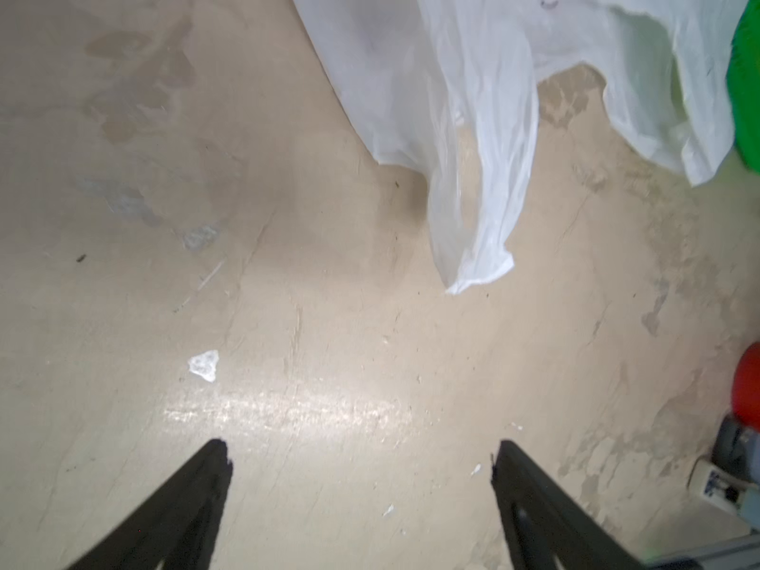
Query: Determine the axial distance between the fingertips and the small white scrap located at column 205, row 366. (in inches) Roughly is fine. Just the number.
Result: 3
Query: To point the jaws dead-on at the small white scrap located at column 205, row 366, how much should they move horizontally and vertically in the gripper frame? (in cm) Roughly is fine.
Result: 9 to the left / 4 down
